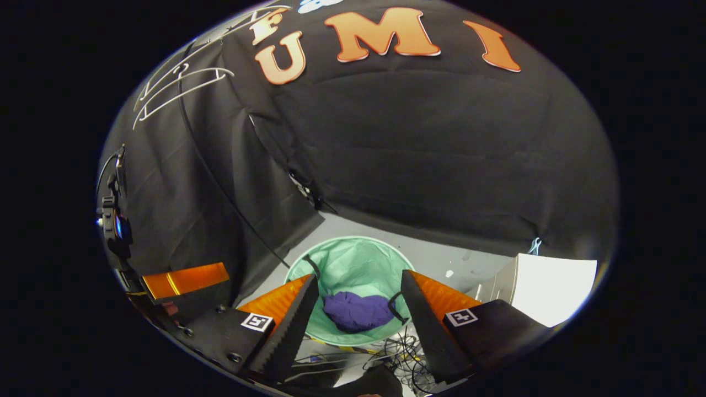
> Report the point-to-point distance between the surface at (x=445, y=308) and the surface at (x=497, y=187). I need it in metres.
0.756 m.
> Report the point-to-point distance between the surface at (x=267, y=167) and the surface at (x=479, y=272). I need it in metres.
1.471 m.
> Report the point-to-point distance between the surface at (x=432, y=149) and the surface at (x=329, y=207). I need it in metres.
0.830 m.
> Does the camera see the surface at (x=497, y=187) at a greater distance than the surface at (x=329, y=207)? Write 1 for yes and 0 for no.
0
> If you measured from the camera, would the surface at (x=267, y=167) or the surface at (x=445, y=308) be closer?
The surface at (x=445, y=308).
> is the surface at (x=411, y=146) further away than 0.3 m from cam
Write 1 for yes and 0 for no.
1
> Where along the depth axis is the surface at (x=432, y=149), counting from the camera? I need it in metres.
0.611 m.
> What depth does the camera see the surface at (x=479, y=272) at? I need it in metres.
0.771 m.
